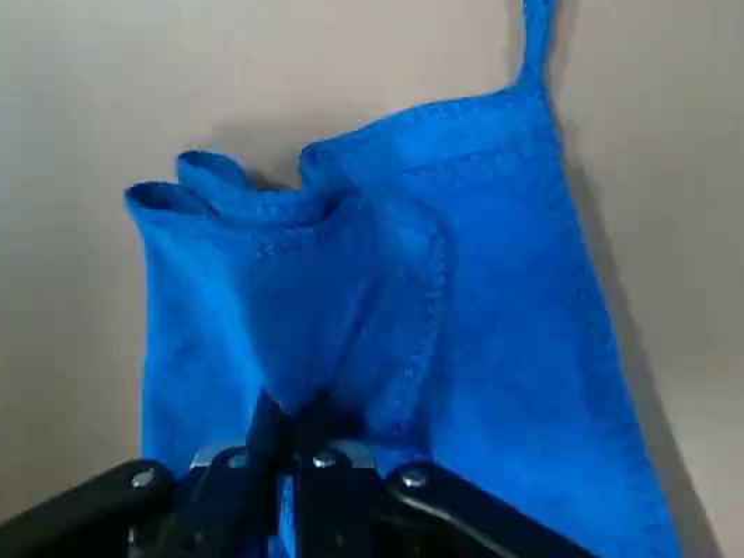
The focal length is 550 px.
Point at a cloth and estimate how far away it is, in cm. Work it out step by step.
Position in the image: (419, 284)
Edge pixels: (147, 315), (578, 229)
Span in pixels = sqrt((578 - 147)**2 + (315 - 229)**2) = 439 px
Actual span ~ 12.5 cm
Depth = focal length * actual span / span in pixels = 550 * 12.5 / 439 = 15.7 cm
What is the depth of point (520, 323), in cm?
14.9
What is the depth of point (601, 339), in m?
0.14
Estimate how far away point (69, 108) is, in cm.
20.2
